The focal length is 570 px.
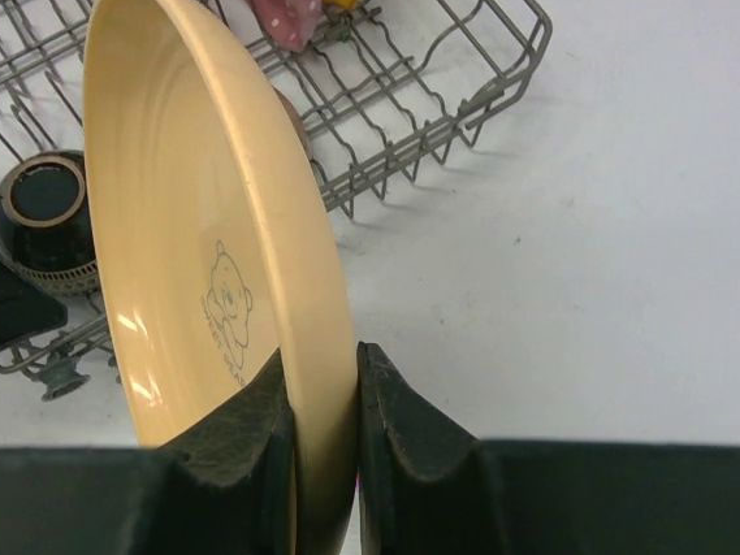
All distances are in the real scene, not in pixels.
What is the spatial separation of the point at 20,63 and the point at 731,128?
614 millimetres

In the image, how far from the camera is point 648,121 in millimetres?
486

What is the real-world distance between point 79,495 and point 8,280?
12.14 inches

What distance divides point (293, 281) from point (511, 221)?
38.2cm

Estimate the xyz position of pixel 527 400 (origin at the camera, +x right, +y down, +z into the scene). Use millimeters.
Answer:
(116, 91, 424)

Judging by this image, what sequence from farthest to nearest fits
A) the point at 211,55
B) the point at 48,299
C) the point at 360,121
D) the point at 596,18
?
the point at 596,18, the point at 360,121, the point at 48,299, the point at 211,55

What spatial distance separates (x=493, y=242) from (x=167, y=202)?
11.53 inches

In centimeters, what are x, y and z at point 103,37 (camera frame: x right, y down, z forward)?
(-9.0, -8.1, 18.4)

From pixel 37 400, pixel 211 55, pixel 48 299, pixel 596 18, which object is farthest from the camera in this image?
pixel 596 18

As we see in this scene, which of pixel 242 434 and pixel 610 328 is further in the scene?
pixel 610 328

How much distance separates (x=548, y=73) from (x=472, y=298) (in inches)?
8.35

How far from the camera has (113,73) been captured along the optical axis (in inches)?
7.89

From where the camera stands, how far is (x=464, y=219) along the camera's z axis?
0.457 meters

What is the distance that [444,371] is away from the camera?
1.399 feet

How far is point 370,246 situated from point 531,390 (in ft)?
0.536

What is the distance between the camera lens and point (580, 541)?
0.102 ft

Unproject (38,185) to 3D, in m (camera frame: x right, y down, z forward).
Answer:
(-0.222, -0.062, 0.365)

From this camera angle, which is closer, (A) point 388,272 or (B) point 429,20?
(A) point 388,272

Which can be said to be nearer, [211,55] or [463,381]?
[211,55]

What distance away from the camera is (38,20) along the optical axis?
19.11 inches

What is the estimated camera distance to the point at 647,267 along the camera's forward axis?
0.454m

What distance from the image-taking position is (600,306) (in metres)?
0.444

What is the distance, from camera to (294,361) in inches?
3.90
